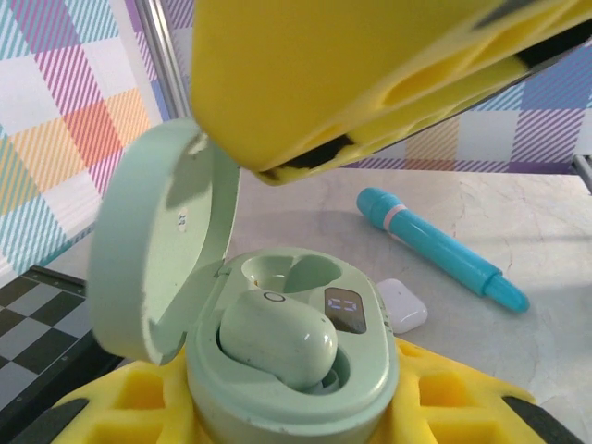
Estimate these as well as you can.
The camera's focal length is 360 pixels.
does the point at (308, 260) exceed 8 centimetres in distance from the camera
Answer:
yes
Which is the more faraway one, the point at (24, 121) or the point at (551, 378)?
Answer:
the point at (24, 121)
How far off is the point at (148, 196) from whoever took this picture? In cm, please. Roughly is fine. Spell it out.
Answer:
five centimetres
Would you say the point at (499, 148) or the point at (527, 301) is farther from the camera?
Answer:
the point at (499, 148)
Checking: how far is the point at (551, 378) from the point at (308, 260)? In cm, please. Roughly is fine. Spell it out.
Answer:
twenty-nine centimetres
